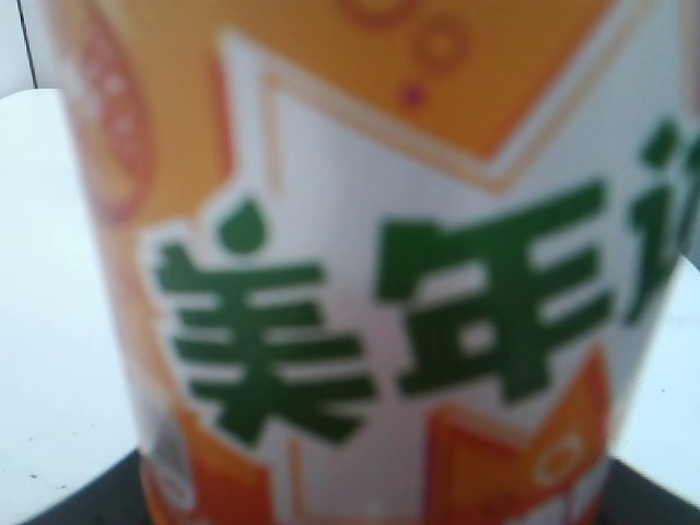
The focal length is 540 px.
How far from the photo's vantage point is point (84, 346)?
246mm

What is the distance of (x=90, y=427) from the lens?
0.207m

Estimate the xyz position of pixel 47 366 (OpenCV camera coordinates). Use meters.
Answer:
(-0.130, 0.053, 0.233)

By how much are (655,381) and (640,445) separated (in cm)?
4.4

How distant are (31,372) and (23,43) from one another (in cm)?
63.0

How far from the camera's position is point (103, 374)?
23.1 cm

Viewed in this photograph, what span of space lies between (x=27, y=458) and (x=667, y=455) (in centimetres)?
23.7

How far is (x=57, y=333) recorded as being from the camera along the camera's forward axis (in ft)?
0.828

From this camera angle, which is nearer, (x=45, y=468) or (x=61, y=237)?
(x=45, y=468)

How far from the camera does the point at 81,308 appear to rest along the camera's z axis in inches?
10.61

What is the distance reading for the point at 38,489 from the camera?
181 millimetres

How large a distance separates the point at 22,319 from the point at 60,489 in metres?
0.107

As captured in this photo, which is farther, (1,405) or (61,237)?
(61,237)

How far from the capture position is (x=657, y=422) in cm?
22.3

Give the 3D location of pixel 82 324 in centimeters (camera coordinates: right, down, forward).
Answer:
(-12.8, 3.8, 25.9)

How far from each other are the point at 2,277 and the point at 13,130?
0.260m

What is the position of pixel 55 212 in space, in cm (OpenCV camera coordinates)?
(-19.4, -2.1, 35.7)

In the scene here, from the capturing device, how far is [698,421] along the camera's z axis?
0.225 m

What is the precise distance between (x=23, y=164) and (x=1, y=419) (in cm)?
28.0

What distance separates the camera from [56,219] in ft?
1.147
